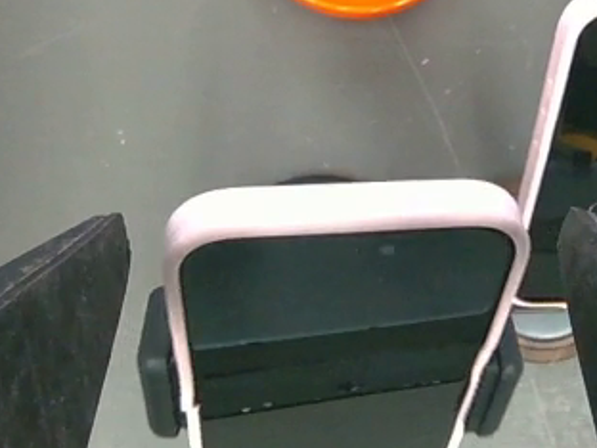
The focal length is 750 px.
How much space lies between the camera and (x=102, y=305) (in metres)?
0.142

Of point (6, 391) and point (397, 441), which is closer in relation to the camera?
point (6, 391)

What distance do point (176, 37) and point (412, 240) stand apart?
28.9cm

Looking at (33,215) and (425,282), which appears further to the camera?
(33,215)

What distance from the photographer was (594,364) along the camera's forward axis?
0.426ft

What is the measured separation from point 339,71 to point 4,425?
326mm

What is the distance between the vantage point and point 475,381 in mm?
196

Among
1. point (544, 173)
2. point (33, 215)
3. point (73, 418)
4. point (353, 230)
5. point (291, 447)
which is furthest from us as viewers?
point (33, 215)

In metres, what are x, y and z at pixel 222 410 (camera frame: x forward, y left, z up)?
(0.197, 0.019, -0.047)

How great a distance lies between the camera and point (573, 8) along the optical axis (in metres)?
0.216

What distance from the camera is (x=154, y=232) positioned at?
1.305 ft

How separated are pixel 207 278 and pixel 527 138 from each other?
285mm

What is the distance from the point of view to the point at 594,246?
128 millimetres

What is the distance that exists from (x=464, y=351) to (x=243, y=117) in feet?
0.803

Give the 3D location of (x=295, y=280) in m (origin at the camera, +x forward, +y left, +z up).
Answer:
(0.161, 0.000, -0.012)

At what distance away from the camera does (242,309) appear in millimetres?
167

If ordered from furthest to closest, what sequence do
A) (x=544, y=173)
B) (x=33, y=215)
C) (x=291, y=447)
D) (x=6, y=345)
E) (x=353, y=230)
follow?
(x=33, y=215) > (x=544, y=173) > (x=291, y=447) > (x=353, y=230) > (x=6, y=345)

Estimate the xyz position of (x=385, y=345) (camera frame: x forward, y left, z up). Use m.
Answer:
(0.181, -0.021, -0.028)

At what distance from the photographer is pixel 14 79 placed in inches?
16.05

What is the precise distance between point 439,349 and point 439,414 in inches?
1.20

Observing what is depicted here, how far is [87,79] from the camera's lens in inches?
16.02

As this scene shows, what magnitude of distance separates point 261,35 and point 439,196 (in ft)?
0.912
